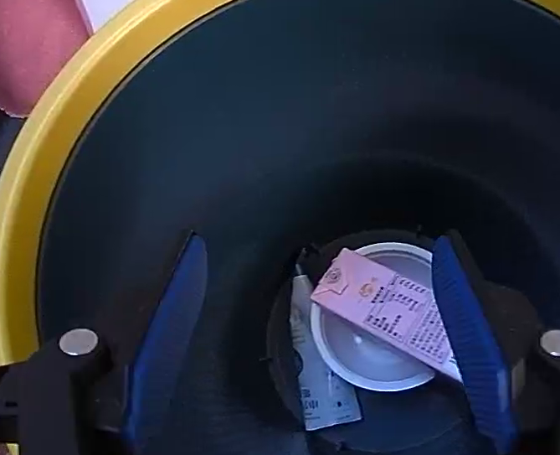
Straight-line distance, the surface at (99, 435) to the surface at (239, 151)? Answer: About 6.9 inches, straight-line.
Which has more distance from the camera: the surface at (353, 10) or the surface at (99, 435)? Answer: That would be the surface at (353, 10).
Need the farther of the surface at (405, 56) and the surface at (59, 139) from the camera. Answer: The more distant is the surface at (405, 56).
